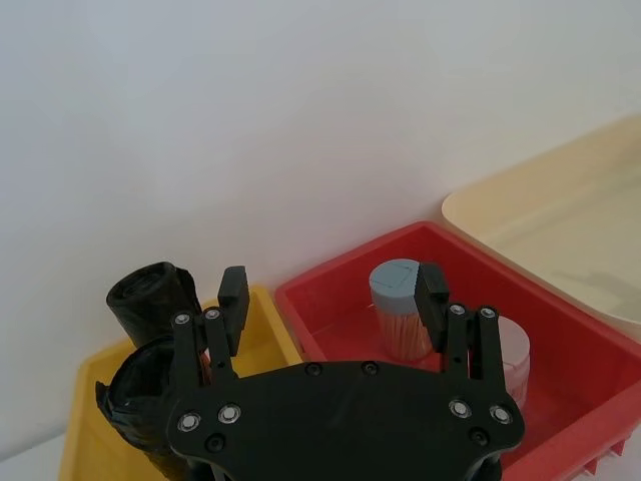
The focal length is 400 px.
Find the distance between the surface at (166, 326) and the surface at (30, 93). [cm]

18

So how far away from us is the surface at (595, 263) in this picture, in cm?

41

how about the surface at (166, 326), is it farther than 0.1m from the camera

yes

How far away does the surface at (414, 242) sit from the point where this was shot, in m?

0.42

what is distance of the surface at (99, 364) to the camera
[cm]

35

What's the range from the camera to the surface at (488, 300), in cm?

35

